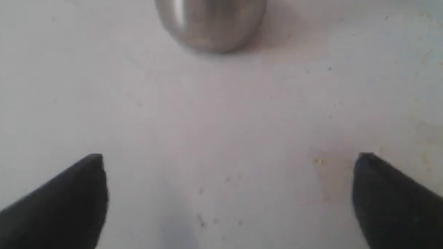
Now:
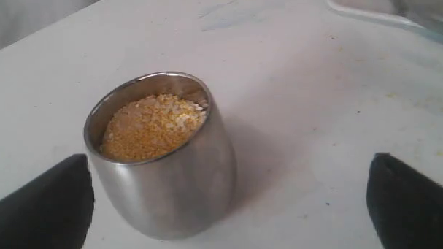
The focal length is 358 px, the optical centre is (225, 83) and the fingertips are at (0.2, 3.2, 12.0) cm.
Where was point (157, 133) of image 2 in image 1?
out of view
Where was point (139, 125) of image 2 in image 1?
out of view
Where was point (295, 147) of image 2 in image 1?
[318, 26]
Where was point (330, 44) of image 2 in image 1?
out of view
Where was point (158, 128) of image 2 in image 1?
out of view
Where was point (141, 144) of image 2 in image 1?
out of view
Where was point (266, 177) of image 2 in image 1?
[285, 39]
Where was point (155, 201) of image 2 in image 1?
[193, 5]
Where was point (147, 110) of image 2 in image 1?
out of view
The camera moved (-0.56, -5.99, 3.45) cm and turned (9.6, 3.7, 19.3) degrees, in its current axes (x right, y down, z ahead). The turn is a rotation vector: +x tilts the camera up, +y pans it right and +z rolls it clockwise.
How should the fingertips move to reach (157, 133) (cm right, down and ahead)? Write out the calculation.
Same point in image 1: out of view, so can't triangulate
Depth by eye: about 20.5 cm
Right of the camera = (x - centre x) * depth / focal length = (157 - 225) * 20.5 / 358 = -3.9 cm
Down from the camera = (y - centre y) * depth / focal length = (133 - 83) * 20.5 / 358 = 2.9 cm
From the fingertips = (right, down, depth) - fingertips = (-3.9, 2.9, 20.5) - (0.2, 3.2, 12.0) = (-4.1, -0.3, 8.5) cm
Between the fingers? no
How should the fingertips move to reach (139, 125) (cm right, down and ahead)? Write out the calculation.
Same point in image 1: out of view, so can't triangulate
Depth by eye: about 21.2 cm
Right of the camera = (x - centre x) * depth / focal length = (139 - 225) * 21.2 / 358 = -5.1 cm
Down from the camera = (y - centre y) * depth / focal length = (125 - 83) * 21.2 / 358 = 2.5 cm
From the fingertips = (right, down, depth) - fingertips = (-5.1, 2.5, 21.2) - (0.2, 3.2, 12.0) = (-5.3, -0.7, 9.2) cm
Between the fingers? no
